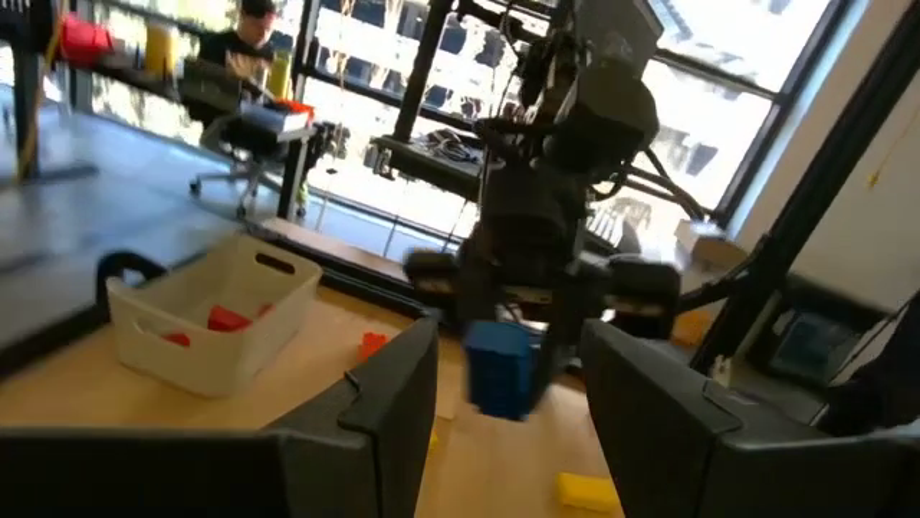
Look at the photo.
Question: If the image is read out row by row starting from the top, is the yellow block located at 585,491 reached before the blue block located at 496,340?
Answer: no

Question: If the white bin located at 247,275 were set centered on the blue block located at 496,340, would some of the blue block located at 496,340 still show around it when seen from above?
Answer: no

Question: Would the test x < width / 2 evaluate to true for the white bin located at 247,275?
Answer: yes

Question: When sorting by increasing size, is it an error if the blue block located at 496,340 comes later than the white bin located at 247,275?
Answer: yes

